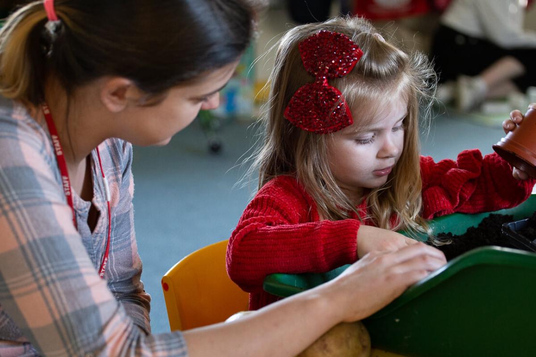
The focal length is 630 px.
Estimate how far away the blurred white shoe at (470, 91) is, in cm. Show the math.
Opposite edges: (467, 76), (467, 111)
Real size across the line of sight: about 19.8 cm
Size in the image = 111 - 76 = 35 px
Depth = focal length * real size / size in the image = 630 * 19.8 / 35 = 356.4 cm
